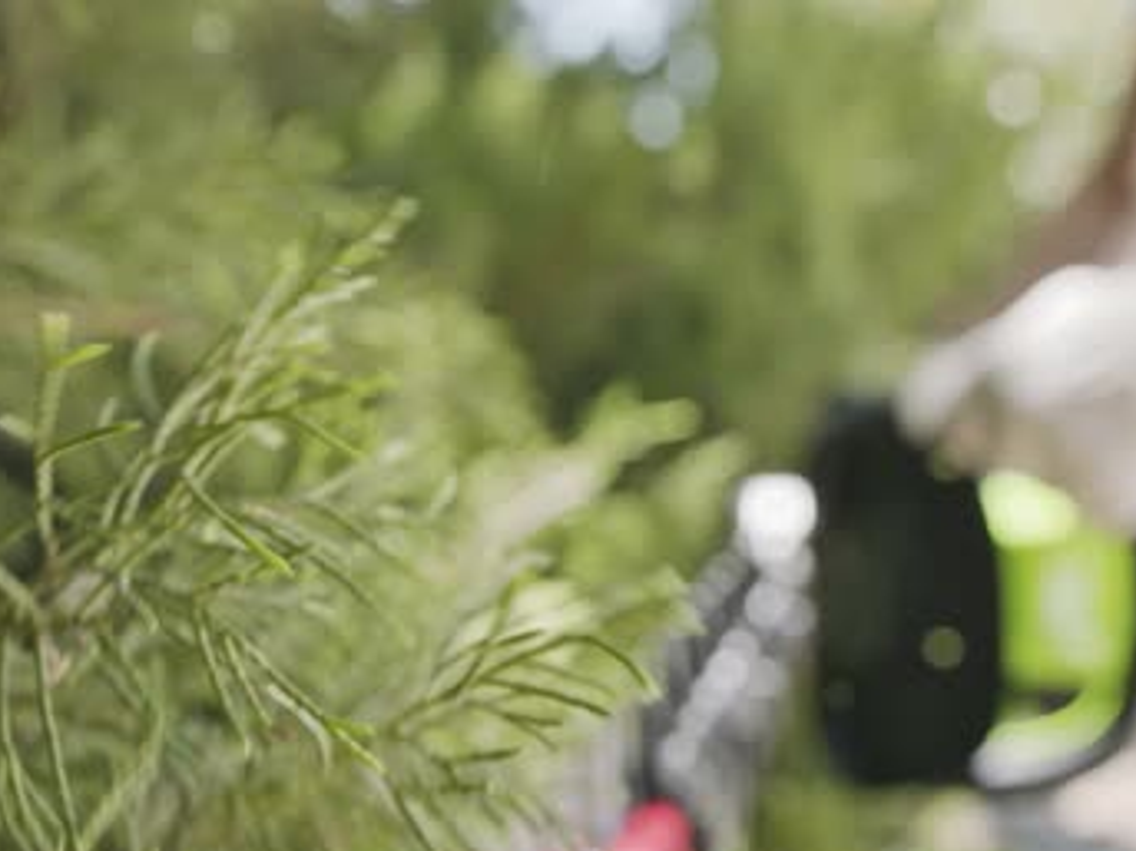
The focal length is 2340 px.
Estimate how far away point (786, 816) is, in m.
0.936
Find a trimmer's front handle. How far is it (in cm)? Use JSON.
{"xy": [948, 620], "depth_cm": 82.4}
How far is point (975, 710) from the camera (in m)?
0.813
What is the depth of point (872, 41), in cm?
115.3
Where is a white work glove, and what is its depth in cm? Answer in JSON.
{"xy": [1114, 382], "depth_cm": 73.8}
